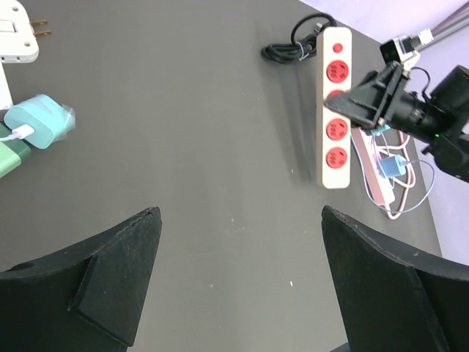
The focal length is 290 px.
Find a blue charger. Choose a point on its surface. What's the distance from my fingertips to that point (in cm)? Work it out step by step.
Where the fingertips would meet: pixel (240, 213), depth ≈ 14.9 cm
Blue charger: pixel (388, 167), depth ≈ 59.8 cm
Forward = object depth - fingertip depth = 59.8 - 14.9 = 44.9 cm
Right of the fingertips ≈ 31.5 cm
Down from the fingertips ≈ -3.8 cm
Total distance = sqrt(forward^2 + right^2 + down^2) = sqrt(44.9^2 + 31.5^2 + (-3.8)^2) = 55.0 cm
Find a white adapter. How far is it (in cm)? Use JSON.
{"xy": [15, 37], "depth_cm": 29.2}
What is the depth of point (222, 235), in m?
0.396
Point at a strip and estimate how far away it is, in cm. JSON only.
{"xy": [327, 129], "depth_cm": 45.0}
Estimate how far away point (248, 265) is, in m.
0.409
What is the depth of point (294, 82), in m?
0.566
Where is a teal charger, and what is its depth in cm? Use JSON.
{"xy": [40, 121], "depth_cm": 26.4}
